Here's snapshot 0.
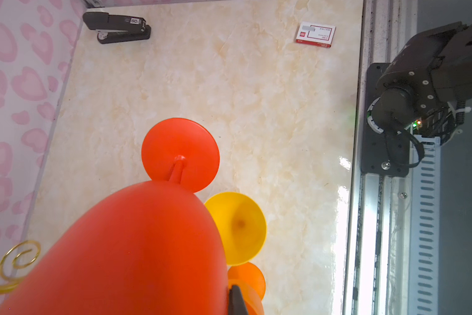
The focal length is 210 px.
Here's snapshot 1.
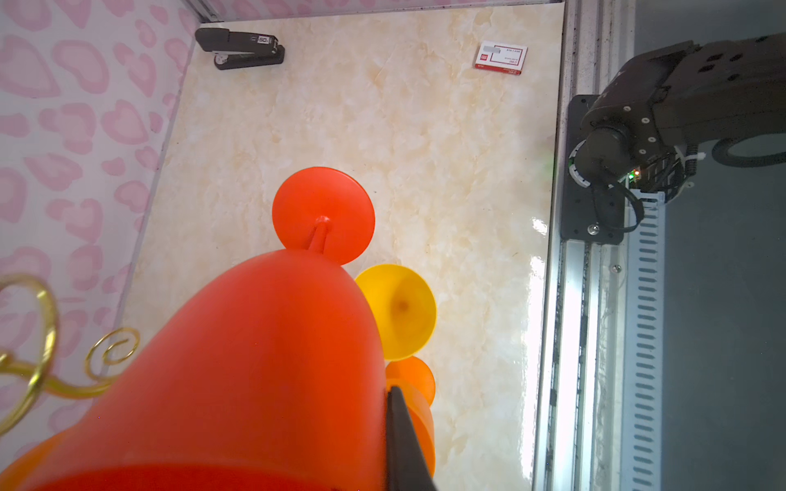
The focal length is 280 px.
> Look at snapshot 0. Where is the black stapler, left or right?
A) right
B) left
B) left
